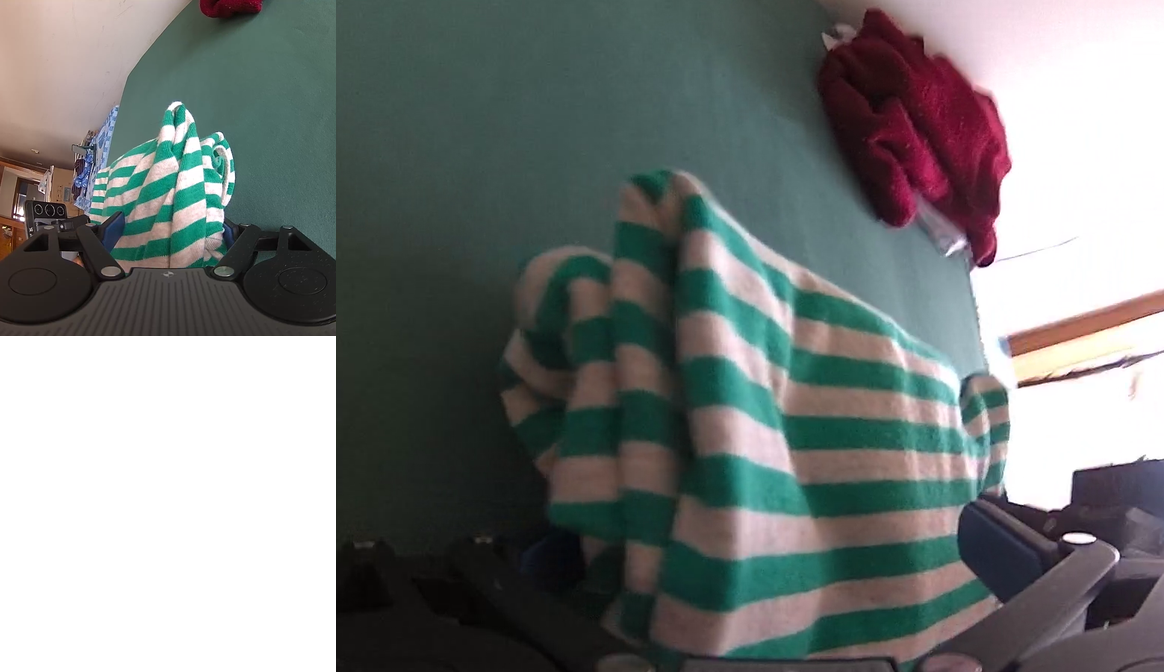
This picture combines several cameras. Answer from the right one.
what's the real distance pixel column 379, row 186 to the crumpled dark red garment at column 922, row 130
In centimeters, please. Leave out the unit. 41.0
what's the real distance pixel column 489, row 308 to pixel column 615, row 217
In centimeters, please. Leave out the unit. 6.5
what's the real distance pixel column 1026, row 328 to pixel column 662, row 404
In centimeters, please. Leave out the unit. 133.5
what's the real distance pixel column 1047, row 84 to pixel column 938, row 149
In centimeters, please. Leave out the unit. 29.4
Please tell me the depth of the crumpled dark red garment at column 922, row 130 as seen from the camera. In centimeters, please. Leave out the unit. 42.5
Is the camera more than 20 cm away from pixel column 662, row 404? no
